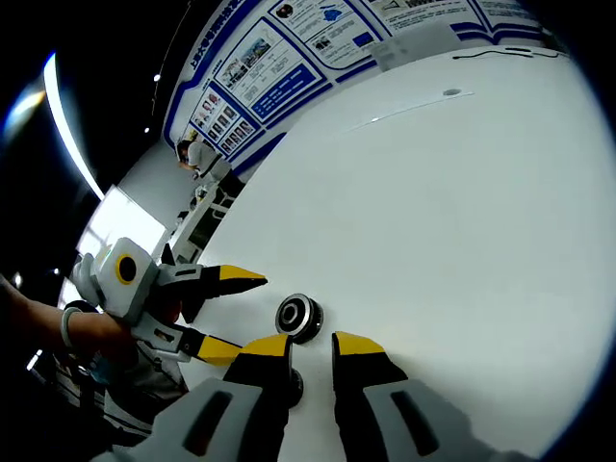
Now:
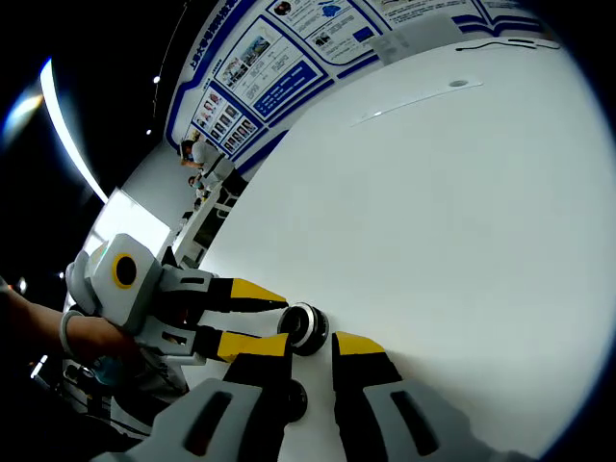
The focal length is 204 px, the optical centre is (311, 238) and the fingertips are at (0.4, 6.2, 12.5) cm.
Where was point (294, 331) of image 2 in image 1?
[290, 321]
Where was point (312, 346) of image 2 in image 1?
[307, 333]
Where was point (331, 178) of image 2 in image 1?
[327, 182]
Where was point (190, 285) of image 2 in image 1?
[184, 276]
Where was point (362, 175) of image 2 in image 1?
[356, 179]
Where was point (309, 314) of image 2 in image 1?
[306, 304]
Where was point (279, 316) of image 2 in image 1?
[275, 310]
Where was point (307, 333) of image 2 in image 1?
[303, 322]
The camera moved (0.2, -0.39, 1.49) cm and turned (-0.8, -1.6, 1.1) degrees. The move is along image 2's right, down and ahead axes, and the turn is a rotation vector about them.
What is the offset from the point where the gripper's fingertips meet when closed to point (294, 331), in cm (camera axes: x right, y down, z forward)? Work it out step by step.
Match in image 1: (290, 321)
Lens distortion: too large to triangulate
Depth by eye: about 14.5 cm
Right of the camera: about -1.4 cm
Down from the camera: about 7.2 cm
Offset = (right, down, depth) - fingertips = (-1.4, 7.2, 14.5) - (0.4, 6.2, 12.5) = (-1.8, 1.0, 2.0) cm
Between the fingers? no
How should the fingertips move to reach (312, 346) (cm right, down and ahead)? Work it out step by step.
Match in image 1: (307, 333)
Lens distortion: too large to triangulate
Depth by eye: about 14.0 cm
Right of the camera: about 0.0 cm
Down from the camera: about 8.2 cm
Offset = (right, down, depth) - fingertips = (0.0, 8.2, 14.0) - (0.4, 6.2, 12.5) = (-0.4, 2.0, 1.5) cm
Between the fingers? no
